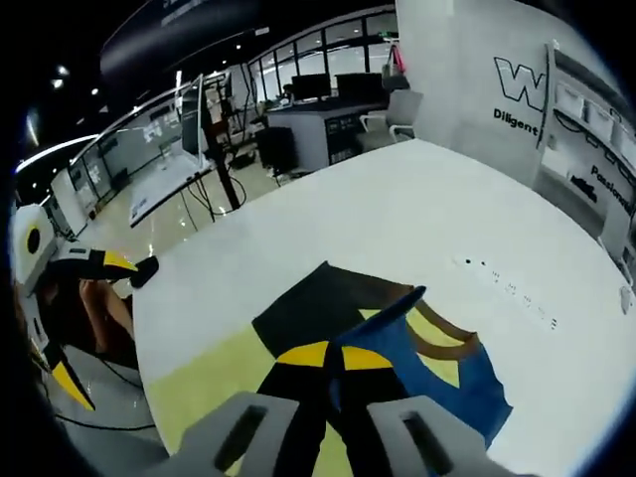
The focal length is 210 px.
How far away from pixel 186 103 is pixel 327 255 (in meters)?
0.632

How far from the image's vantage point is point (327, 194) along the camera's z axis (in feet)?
1.633

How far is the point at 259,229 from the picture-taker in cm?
42.7

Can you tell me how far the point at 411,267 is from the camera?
320 mm

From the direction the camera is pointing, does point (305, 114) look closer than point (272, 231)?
No

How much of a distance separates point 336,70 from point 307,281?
4221mm

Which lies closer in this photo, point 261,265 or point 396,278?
point 396,278

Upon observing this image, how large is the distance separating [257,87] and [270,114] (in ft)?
12.774

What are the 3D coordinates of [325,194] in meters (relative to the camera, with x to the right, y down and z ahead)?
(-0.011, -0.134, 0.499)

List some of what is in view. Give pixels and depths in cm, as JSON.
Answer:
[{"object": "brown collar", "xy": [448, 330], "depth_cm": 23.5}]

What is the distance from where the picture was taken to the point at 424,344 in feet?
0.744

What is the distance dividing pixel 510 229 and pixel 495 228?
0.178ft

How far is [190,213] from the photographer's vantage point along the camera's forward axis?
2.142 meters

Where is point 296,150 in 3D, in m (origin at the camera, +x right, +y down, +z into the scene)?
(-0.384, -1.138, 2.210)

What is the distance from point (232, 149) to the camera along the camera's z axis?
3.284 metres

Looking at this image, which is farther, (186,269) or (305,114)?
(305,114)

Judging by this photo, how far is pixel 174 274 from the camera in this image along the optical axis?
0.353 meters

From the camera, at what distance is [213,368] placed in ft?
0.729
